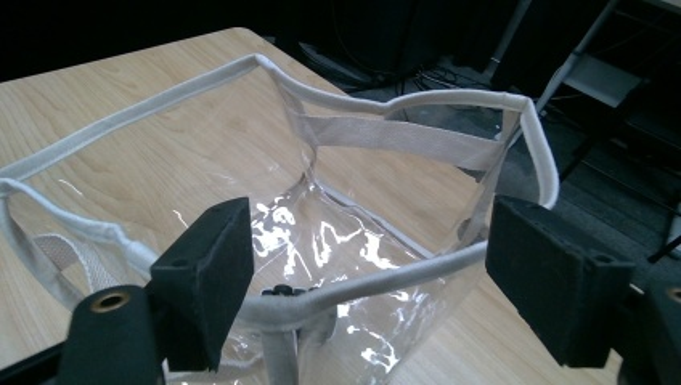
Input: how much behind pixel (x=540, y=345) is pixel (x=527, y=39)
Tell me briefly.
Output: Approximately 1.40m.
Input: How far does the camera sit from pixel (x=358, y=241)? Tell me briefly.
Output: Looks like 0.37m.
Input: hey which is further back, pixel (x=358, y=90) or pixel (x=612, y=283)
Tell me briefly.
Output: pixel (x=358, y=90)
